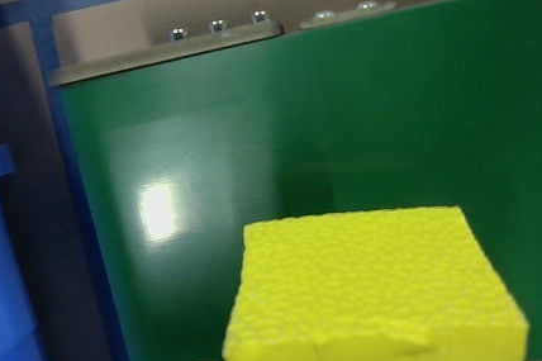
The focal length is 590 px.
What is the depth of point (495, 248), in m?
0.189
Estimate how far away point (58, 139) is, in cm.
26.7
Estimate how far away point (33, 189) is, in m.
0.269
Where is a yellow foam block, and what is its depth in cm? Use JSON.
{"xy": [376, 318], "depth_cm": 11.3}
